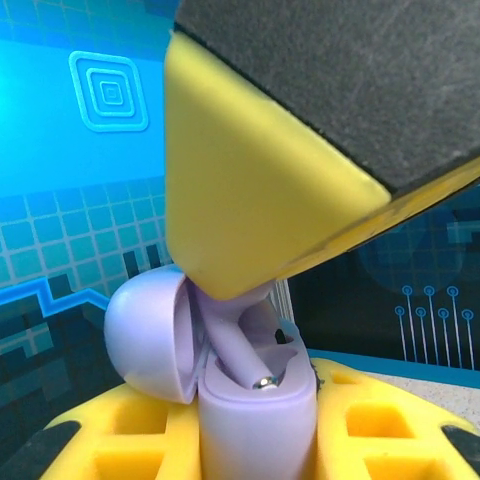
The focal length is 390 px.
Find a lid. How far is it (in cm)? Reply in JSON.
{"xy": [155, 337], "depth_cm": 5.8}
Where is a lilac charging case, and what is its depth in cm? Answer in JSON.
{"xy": [257, 432], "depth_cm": 5.6}
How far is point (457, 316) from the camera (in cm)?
63.5
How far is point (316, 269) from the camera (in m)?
0.783
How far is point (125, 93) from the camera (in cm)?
60.4
